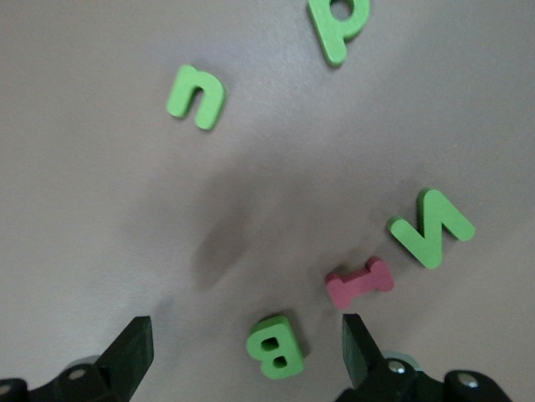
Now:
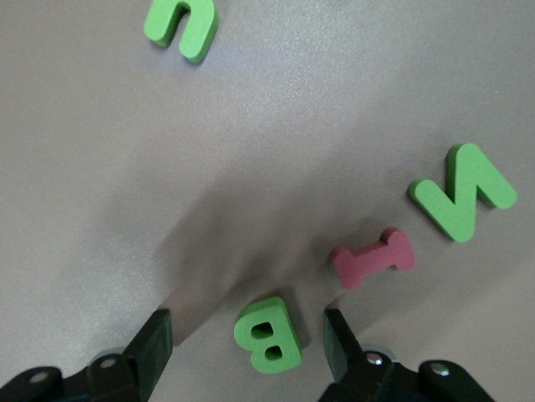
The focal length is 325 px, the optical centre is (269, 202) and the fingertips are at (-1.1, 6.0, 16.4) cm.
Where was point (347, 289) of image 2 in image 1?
[339, 308]
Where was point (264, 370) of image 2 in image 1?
[273, 376]
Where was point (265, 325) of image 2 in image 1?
[272, 339]
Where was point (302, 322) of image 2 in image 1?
[302, 336]
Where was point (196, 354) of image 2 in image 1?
[216, 363]
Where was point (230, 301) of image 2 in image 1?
[243, 319]
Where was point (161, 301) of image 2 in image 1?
[181, 311]
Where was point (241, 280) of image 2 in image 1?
[251, 301]
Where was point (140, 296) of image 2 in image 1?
[160, 303]
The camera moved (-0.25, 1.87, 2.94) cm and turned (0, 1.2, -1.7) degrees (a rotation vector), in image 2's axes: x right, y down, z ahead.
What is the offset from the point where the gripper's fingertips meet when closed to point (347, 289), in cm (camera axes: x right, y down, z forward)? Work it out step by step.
In image 1: (339, 308)
Lens distortion: small, but the parallax is too slight for a reliable depth
Depth ≈ 14.4 cm
Right of the camera = (x − centre x) × depth ÷ focal length = (347 − 269) × 14.4 ÷ 325 = 3.5 cm
Down from the camera = (y − centre y) × depth ÷ focal length = (289 − 202) × 14.4 ÷ 325 = 3.9 cm
Offset = (right, down, depth) − fingertips = (3.5, 3.9, 14.4) − (-1.1, 6.0, 16.4) = (4.6, -2.1, -2.0) cm
Between the fingers? no
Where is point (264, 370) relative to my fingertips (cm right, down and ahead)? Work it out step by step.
In image 1: (273, 376)
Lens distortion: small
With the camera's turn undone = (273, 376) rotated by (0, -1.2, 1.7) degrees = (261, 376)
Disparity in y = 376 − 370 = 6 px, too small to triangulate
Depth ≈ 14.5 cm
Right of the camera = (x − centre x) × depth ÷ focal length = (264 − 269) × 14.5 ÷ 325 = -0.2 cm
Down from the camera = (y − centre y) × depth ÷ focal length = (370 − 202) × 14.5 ÷ 325 = 7.5 cm
Offset = (right, down, depth) − fingertips = (-0.2, 7.5, 14.5) − (-1.1, 6.0, 16.4) = (0.9, 1.5, -1.9) cm
Between the fingers? maybe
